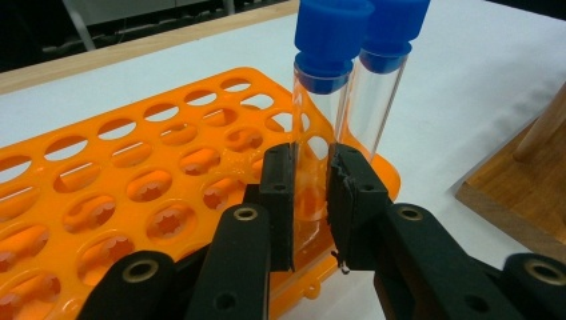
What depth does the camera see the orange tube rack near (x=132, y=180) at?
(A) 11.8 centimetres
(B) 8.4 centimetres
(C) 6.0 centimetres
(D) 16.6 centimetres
(A)
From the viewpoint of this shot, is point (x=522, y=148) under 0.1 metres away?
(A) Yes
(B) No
(B)
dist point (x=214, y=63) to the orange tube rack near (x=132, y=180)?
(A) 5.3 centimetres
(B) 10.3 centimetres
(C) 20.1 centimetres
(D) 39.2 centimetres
(C)
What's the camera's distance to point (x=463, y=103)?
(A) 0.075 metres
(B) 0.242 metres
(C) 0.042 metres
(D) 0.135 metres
(B)
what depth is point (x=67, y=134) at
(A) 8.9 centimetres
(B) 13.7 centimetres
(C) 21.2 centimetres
(B)
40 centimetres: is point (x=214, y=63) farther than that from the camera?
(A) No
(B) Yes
(A)
